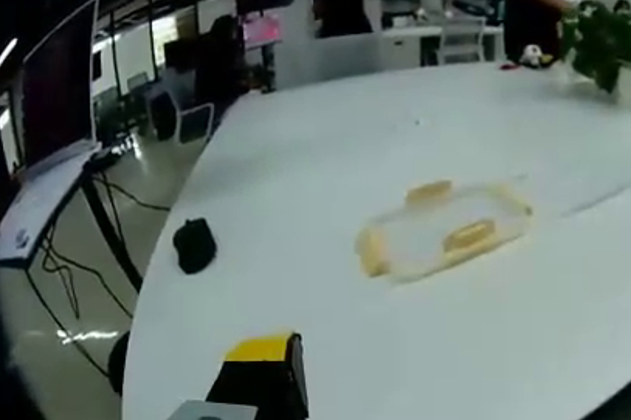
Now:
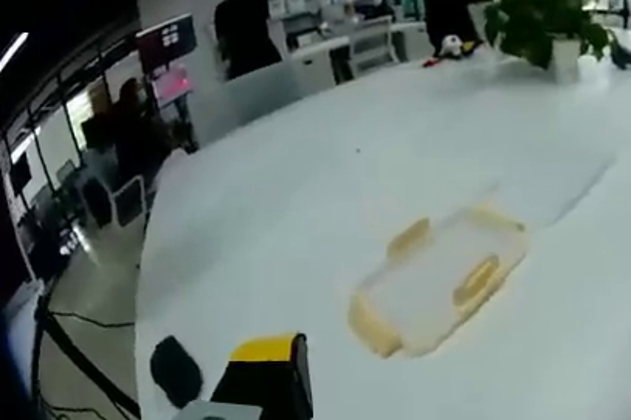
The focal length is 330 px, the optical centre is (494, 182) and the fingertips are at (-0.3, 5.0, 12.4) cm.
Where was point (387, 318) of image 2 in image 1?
[386, 249]
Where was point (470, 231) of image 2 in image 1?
[485, 203]
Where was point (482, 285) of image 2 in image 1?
[474, 242]
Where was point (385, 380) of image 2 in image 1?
[368, 297]
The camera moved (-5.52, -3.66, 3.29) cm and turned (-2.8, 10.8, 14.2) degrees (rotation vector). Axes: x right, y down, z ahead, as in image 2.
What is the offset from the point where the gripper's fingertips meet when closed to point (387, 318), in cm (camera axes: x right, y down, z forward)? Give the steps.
In image 1: (386, 249)
Lens distortion: too large to triangulate
Estimated depth ≈ 27.5 cm
Right of the camera ≈ -9.9 cm
Down from the camera ≈ 12.5 cm
Offset = (right, down, depth) - fingertips = (-9.9, 12.5, 27.5) - (-0.3, 5.0, 12.4) = (-9.6, 7.5, 15.1) cm
Is that point where the fingertips would close? no
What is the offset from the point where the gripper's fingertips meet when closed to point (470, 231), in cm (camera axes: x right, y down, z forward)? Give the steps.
In image 1: (485, 203)
Lens distortion: small
Without the rotation = (485, 203) rotated by (2.8, -10.8, -14.2) degrees = (426, 197)
Disparity in x = 426 - 470 = -44 px
Pixels from centre = 426 - 494 = -68 px
Depth = (focal length · move right - pixels from centre · move ahead) / disparity = (330 · (-5.52) - (-68) · 3.29) / (-44) = (-1821.6 - (-223.72)) / (-44) = -1597.88 / (-44) = 36.3 cm
Right of the camera = (x - centre x) · depth / focal length = (470 - 494) · 36.3 / 330 = -2.6 cm
Down from the camera = (y - centre y) · depth / focal length = (231 - 182) · 36.3 / 330 = 5.4 cm
Offset = (right, down, depth) - fingertips = (-2.6, 5.4, 36.3) - (-0.3, 5.0, 12.4) = (-2.3, 0.4, 23.9) cm
Is that point where the fingertips would close? no
